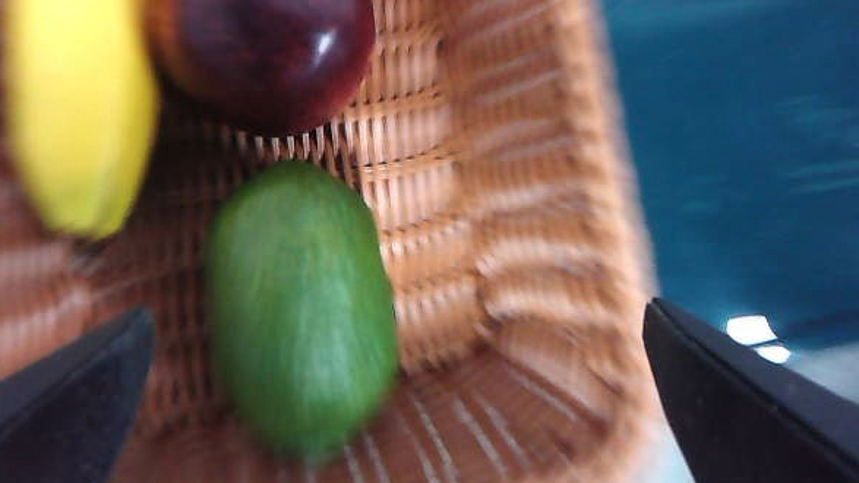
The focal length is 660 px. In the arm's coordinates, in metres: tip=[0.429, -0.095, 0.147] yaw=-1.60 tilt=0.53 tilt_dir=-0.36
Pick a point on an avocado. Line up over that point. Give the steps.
Avocado: at (300, 299)
Where the gripper would land: (367, 302)
Error right in the image: about -0.018 m
Error up in the image: about 0.001 m
Image right, in the arm's axes = (cos(yaw), sin(yaw)) = (cos(-1.60), sin(-1.60)) = (-0.029, -1.000)
Image up, in the arm's axes = (-sin(yaw), cos(yaw)) = (1.000, -0.029)
Move = error right * image right + error up * image up = -0.018 * (-0.029, -1.000) + 0.001 * (1.000, -0.029) = (0.002, 0.018) m
Target = tip + move = (0.429, -0.095) + (0.002, 0.018) = (0.431, -0.077) m
Length of the move = sqrt(0.002^2 + 0.018^2) = 0.018 m
Already lined up (within 0.02 m)? 0.018 < 0.02, so yes
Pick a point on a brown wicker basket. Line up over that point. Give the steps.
Brown wicker basket: at (480, 147)
Where the gripper would land: (367, 302)
Error right in the image: about 0.049 m
Error up in the image: about 0.051 m
Image right, in the arm's axes = (cos(yaw), sin(yaw)) = (cos(-1.60), sin(-1.60)) = (-0.029, -1.000)
Image up, in the arm's axes = (-sin(yaw), cos(yaw)) = (1.000, -0.029)
Move = error right * image right + error up * image up = 0.049 * (-0.029, -1.000) + 0.051 * (1.000, -0.029) = (0.050, -0.050) m
Target = tip + move = (0.429, -0.095) + (0.050, -0.050) = (0.479, -0.145) m
Length of the move = sqrt(0.050^2 + (-0.050)^2) = 0.071 m
Already lined up (within 0.02 m)? 0.071 >= 0.02, so no
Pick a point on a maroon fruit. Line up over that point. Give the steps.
Maroon fruit: at (265, 21)
Where the gripper would land: (367, 302)
Error right in the image: about -0.028 m
Error up in the image: about 0.075 m
Image right, in the arm's axes = (cos(yaw), sin(yaw)) = (cos(-1.60), sin(-1.60)) = (-0.029, -1.000)
Image up, in the arm's axes = (-sin(yaw), cos(yaw)) = (1.000, -0.029)
Move = error right * image right + error up * image up = -0.028 * (-0.029, -1.000) + 0.075 * (1.000, -0.029) = (0.076, 0.026) m
Target = tip + move = (0.429, -0.095) + (0.076, 0.026) = (0.505, -0.069) m
Length of the move = sqrt(0.076^2 + 0.026^2) = 0.080 m
Already lined up (within 0.02 m)? 0.080 >= 0.02, so no
